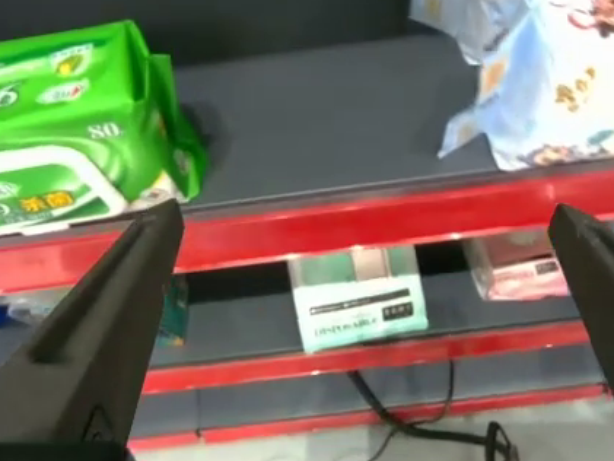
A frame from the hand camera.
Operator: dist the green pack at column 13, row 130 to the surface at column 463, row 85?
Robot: 0.282 meters
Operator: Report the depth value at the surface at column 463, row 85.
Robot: 0.347 meters
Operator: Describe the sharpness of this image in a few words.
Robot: Slightly blurry and soft
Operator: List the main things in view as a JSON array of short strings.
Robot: ["green wipes pack", "white and blue patterned bag", "pale green and white box", "pink and white package", "dark shelves with red edges", "black cable", "dark gripper fingers"]
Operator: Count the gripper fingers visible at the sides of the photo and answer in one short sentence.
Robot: There are two gripper fingers visible.
